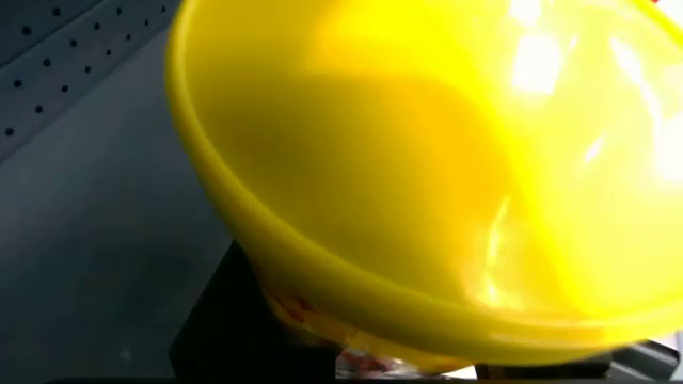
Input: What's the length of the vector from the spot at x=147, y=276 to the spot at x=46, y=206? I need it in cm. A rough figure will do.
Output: 9 centimetres
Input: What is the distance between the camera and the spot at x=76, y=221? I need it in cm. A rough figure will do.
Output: 24 centimetres
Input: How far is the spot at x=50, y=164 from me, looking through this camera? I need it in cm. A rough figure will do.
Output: 26 centimetres
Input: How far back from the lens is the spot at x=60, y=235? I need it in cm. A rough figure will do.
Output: 23 centimetres
